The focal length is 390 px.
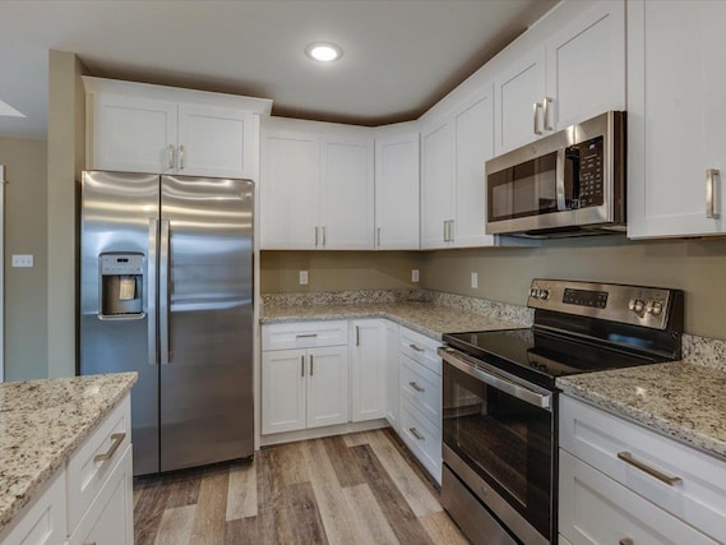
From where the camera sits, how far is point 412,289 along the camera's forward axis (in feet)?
11.5

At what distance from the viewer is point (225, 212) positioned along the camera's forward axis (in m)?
2.37

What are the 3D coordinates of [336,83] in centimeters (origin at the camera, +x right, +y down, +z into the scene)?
(-17, -122, 255)

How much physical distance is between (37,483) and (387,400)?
2.31m

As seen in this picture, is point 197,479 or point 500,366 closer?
point 500,366

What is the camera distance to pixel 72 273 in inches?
88.6

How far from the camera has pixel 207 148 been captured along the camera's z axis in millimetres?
2518

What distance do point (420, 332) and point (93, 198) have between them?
1.94m

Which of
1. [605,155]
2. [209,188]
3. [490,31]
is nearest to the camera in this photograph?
[605,155]

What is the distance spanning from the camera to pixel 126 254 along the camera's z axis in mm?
2228

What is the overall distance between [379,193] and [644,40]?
2.00 meters

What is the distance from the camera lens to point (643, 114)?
4.21ft

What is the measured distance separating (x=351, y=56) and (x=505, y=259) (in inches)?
58.8

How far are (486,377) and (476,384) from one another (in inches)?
5.5

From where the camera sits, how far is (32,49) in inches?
86.3

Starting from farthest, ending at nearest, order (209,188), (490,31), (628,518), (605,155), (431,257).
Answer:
1. (431,257)
2. (209,188)
3. (490,31)
4. (605,155)
5. (628,518)

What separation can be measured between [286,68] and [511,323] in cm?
201

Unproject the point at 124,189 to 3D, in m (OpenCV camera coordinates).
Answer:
(-1.31, -0.46, 2.23)

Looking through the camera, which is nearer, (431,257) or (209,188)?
(209,188)

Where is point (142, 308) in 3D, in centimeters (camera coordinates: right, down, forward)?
(-123, 20, 227)

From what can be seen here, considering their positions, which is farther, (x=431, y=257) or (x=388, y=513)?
(x=431, y=257)

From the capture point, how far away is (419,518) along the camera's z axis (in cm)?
192

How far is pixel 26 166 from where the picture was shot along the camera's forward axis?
12.0 ft
